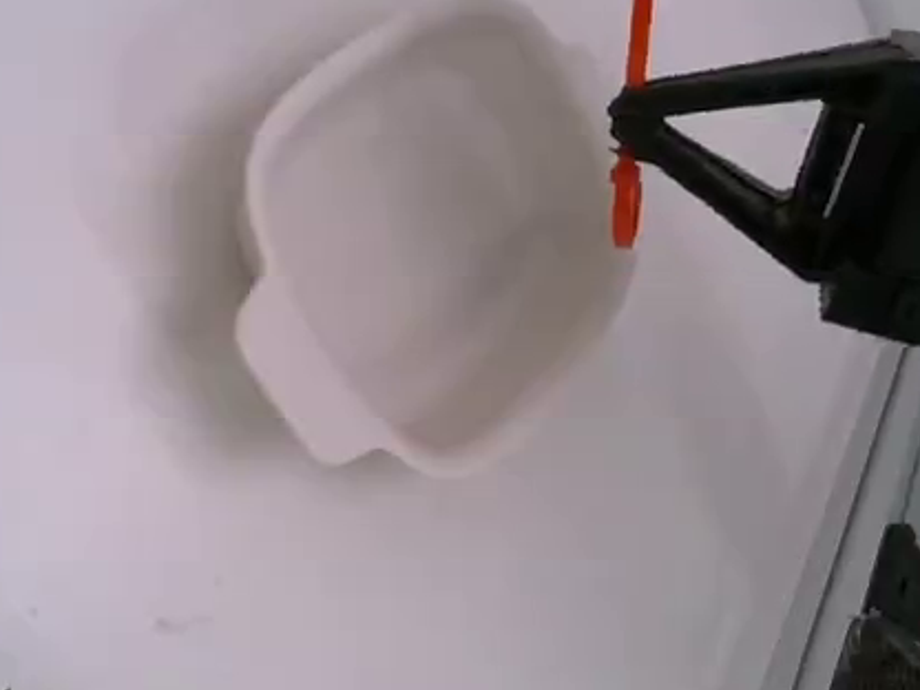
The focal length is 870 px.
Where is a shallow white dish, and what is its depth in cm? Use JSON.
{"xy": [438, 259], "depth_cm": 35.6}
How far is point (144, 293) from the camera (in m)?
0.27
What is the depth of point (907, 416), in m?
0.62
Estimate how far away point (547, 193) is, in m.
0.40
